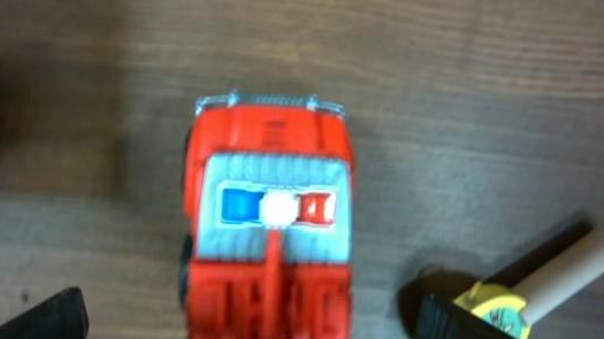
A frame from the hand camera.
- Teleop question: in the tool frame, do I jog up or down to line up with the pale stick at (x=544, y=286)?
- Down.
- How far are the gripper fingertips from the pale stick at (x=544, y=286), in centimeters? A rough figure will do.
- 14 cm.
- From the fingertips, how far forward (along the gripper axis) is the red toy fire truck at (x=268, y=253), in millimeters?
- 6 mm.
